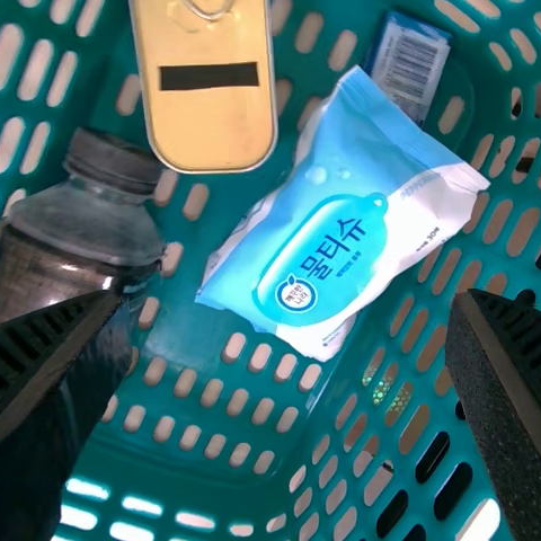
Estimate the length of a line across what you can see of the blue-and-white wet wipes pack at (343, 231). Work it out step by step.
True span: about 12.4 cm
Edge pixels: (269, 334), (419, 127)
Span in the image = sqrt((419 - 269)^2 + (334 - 127)^2) = 256 px
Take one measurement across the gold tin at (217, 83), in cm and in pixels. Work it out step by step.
True span: about 5.5 cm
Edge pixels: (143, 89), (271, 80)
Span in the image = sqrt((271 - 143)^2 + (89 - 80)^2) = 128 px
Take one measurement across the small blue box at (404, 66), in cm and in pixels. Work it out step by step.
True span: about 3.8 cm
Edge pixels: (369, 54), (439, 79)
Span in the image = sqrt((439 - 369)^2 + (79 - 54)^2) = 74 px
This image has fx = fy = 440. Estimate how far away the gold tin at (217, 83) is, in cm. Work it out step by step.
Depth = focal length * true span / span in the image = 440 * 5.5 / 128 = 18.9 cm
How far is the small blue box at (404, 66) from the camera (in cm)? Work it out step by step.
Depth = focal length * true span / span in the image = 440 * 3.8 / 74 = 22.6 cm
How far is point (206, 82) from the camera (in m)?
0.188
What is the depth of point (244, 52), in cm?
18.7
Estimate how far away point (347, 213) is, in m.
0.189
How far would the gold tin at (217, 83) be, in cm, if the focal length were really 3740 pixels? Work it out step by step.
Depth = focal length * true span / span in the image = 3740 * 5.5 / 128 = 160.7 cm
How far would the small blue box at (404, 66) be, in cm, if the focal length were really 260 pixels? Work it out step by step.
Depth = focal length * true span / span in the image = 260 * 3.8 / 74 = 13.4 cm
